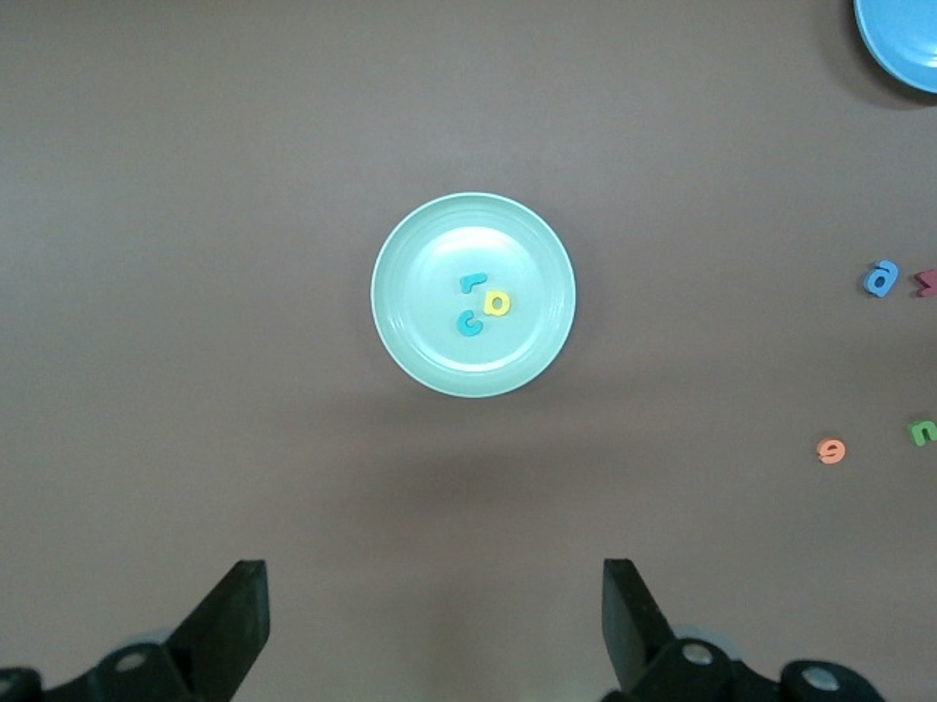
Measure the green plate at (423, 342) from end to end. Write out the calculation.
True size ≈ 19.8 cm
Edges: (371, 296), (576, 296)
Size in the image = 576 − 371 = 205 px
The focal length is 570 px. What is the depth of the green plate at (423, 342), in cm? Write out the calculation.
Distance = focal length × true size ÷ size in the image = 570 × 19.8 ÷ 205 = 55.1 cm
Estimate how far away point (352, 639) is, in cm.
64.3
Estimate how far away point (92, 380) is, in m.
0.599
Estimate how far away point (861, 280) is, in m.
0.559
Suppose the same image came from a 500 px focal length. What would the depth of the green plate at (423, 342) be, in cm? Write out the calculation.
Distance = focal length × true size ÷ size in the image = 500 × 19.8 ÷ 205 = 48.3 cm
